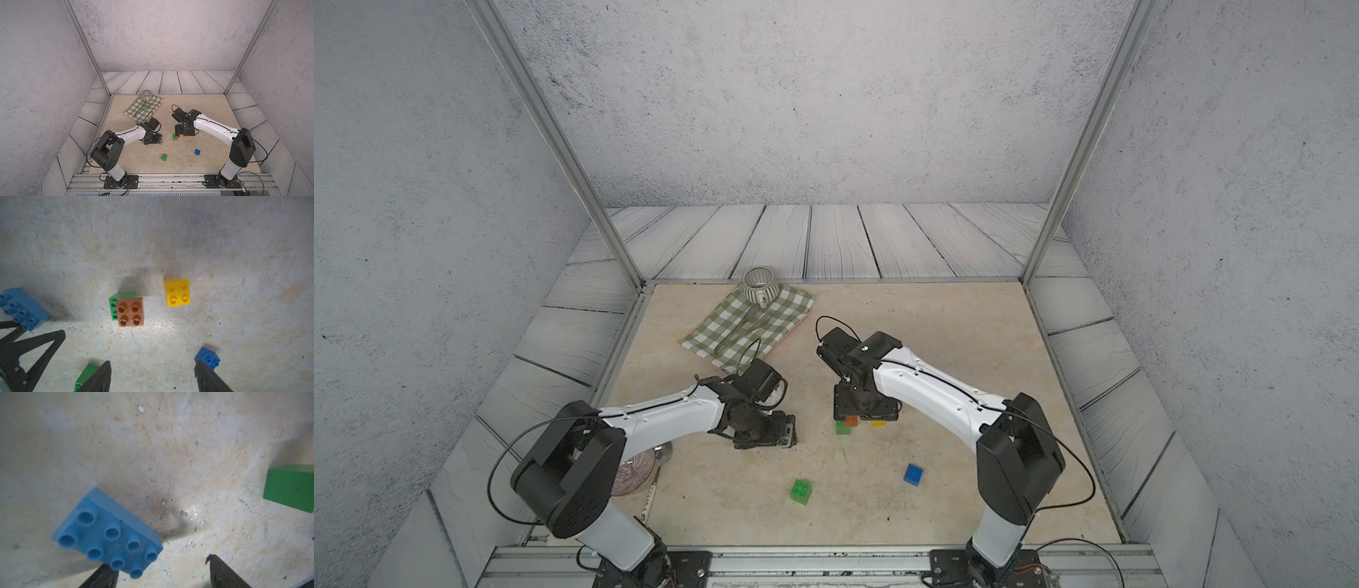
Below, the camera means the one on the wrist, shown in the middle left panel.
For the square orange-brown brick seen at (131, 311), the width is 1.3 in.
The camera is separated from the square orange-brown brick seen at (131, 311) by 5.4 in.
